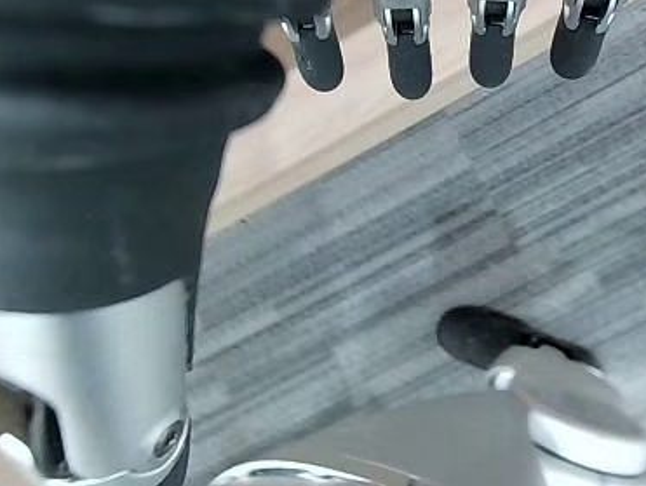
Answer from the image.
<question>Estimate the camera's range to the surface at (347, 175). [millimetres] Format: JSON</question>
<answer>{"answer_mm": 690}</answer>
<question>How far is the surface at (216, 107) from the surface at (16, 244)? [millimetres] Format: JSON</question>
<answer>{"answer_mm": 25}</answer>
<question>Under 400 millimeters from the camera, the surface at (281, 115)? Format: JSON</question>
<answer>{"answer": false}</answer>
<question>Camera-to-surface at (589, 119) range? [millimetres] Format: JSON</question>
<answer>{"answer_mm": 591}</answer>
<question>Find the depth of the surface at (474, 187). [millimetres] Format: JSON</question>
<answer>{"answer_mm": 630}</answer>
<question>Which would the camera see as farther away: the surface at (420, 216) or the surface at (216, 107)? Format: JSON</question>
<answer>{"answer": "surface at (420, 216)"}</answer>
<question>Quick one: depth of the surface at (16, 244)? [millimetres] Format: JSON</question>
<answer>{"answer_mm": 62}</answer>
